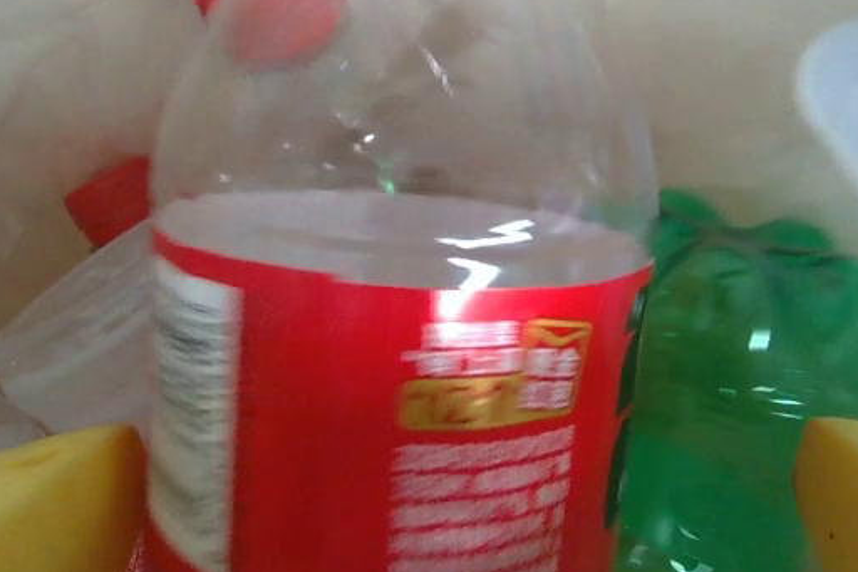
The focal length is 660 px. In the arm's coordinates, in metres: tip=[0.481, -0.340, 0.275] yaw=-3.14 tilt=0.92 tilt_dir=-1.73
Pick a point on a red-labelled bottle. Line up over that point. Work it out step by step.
Red-labelled bottle: pixel (391, 307)
Going straight down, the gripper lands at: (470, 457)
Gap right in the image ~ -0.015 m
Gap up in the image ~ 0.012 m
Image right, in the arm's axes = (cos(yaw), sin(yaw)) = (cos(-3.14), sin(-3.14)) = (-1.000, -0.002)
Image up, in the arm's axes = (-sin(yaw), cos(yaw)) = (0.002, -1.000)
Move = gap right * image right + gap up * image up = -0.015 * (-1.000, -0.002) + 0.012 * (0.002, -1.000) = (0.015, -0.012) m
Goal = tip + move = (0.481, -0.340) + (0.015, -0.012) = (0.496, -0.352) m
Length of the move = sqrt(0.015**2 + (-0.012)**2) = 0.019 m
Lined up to begin with (within 0.02 m)? 0.019 < 0.02, so yes
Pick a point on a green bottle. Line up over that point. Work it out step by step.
Green bottle: pixel (743, 374)
Going straight down, the gripper lands at: (470, 457)
Gap right in the image ~ 0.050 m
Gap up in the image ~ 0.015 m
Image right, in the arm's axes = (cos(yaw), sin(yaw)) = (cos(-3.14), sin(-3.14)) = (-1.000, -0.002)
Image up, in the arm's axes = (-sin(yaw), cos(yaw)) = (0.002, -1.000)
Move = gap right * image right + gap up * image up = 0.050 * (-1.000, -0.002) + 0.015 * (0.002, -1.000) = (-0.050, -0.015) m
Goal = tip + move = (0.481, -0.340) + (-0.050, -0.015) = (0.431, -0.355) m
Length of the move = sqrt((-0.050)**2 + (-0.015)**2) = 0.052 m
Lined up to begin with (within 0.02 m)? 0.052 >= 0.02, so no
